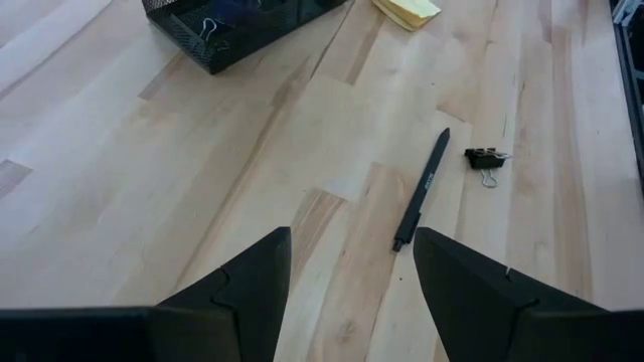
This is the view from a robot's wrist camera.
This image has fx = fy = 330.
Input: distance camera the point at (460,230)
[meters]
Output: I'd say 0.28 m.
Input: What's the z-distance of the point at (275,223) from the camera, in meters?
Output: About 0.26 m from the camera.
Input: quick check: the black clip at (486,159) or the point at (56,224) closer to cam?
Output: The point at (56,224) is closer to the camera.
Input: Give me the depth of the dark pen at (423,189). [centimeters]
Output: It's 29 cm away.
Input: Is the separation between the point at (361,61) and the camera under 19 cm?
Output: No.
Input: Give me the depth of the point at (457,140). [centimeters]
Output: Roughly 33 cm from the viewpoint.
